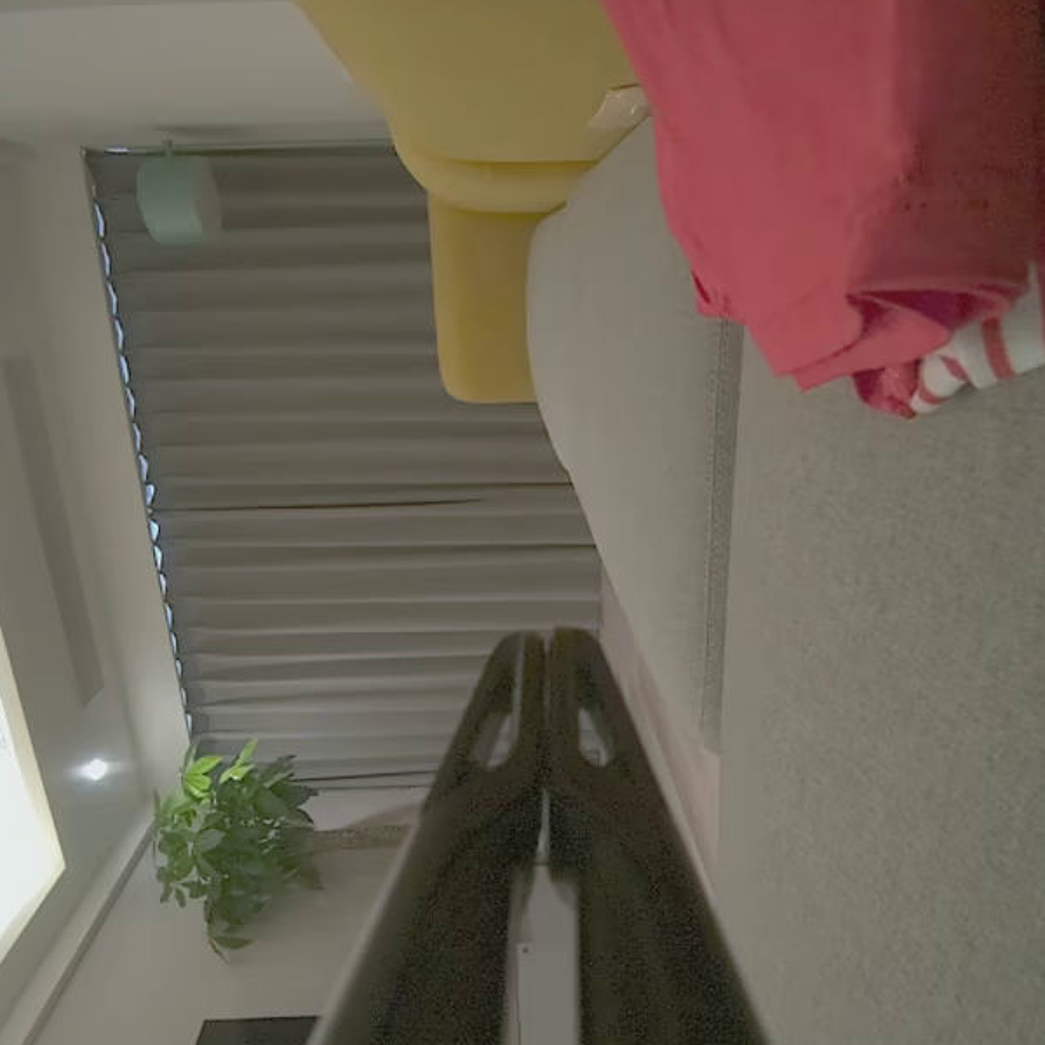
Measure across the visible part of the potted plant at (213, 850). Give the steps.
Real size ≈ 62.1 cm
Edge pixels: (155, 855), (309, 843)
Size in pixels = sqrt((309 - 155)^2 + (855 - 843)^2) = 154 px
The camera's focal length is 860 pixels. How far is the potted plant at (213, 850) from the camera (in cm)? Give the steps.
Distance from the camera = focal length * real size / size in pixels = 860 * 62.1 / 154 = 346.8 cm
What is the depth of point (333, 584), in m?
4.095
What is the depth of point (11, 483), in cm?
327.9
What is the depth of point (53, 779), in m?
3.479
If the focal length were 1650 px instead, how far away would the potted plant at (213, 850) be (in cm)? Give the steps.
Distance from the camera = focal length * real size / size in pixels = 1650 * 62.1 / 154 = 665.4 cm
